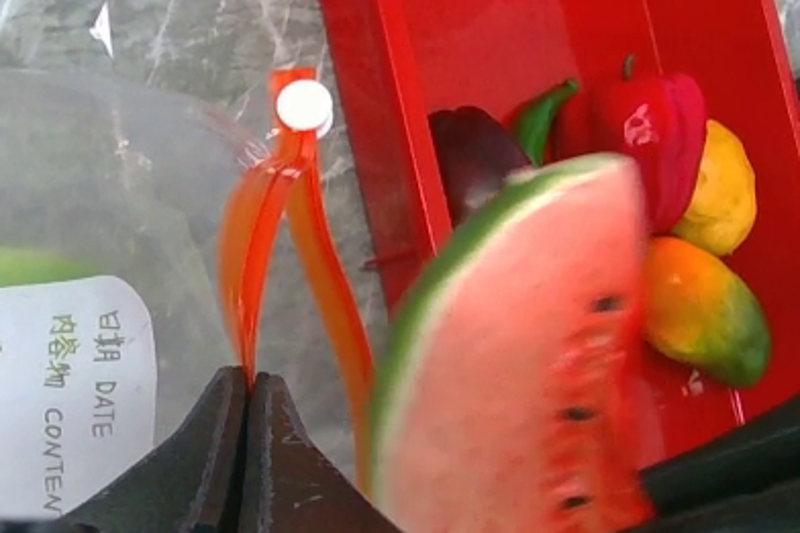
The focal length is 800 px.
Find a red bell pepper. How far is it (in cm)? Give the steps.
Pixel: (645, 117)
Edges: (588, 88), (697, 174)
Span in pixels = sqrt((697 - 588)^2 + (174 - 88)^2) = 139 px
Actual span: about 7.8 cm
Distance from the camera = focal length * actual span / span in pixels = 800 * 7.8 / 139 = 44.9 cm
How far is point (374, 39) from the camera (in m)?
0.365
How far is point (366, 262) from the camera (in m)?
0.419
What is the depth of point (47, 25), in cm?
36.9
